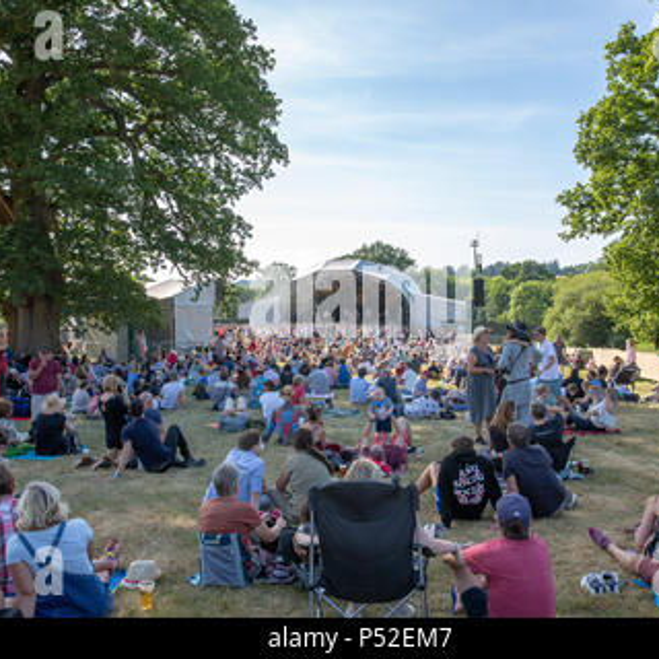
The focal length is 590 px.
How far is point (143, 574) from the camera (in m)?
4.707
